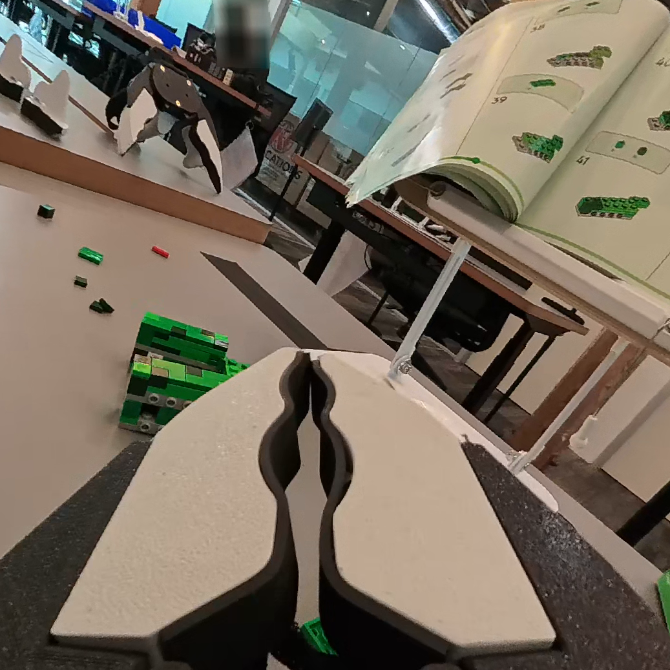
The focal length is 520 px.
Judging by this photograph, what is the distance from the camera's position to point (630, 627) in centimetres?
6.3

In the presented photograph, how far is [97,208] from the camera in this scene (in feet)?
1.668

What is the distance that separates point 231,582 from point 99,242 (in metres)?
0.427

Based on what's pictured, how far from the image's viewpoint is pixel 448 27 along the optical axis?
4589mm

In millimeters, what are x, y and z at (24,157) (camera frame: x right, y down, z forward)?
(-290, -161, 493)

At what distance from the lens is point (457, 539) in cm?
7.4

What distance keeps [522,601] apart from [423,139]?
370mm

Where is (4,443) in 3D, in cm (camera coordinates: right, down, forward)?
(-13.0, 4.4, 19.4)

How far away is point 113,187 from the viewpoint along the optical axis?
0.563m

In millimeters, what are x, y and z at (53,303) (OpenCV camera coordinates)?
(-169, -16, 308)

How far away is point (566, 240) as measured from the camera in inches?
14.36

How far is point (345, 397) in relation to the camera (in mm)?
107

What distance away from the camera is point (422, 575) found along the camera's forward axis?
68 millimetres

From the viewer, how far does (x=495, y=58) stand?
41.5 centimetres
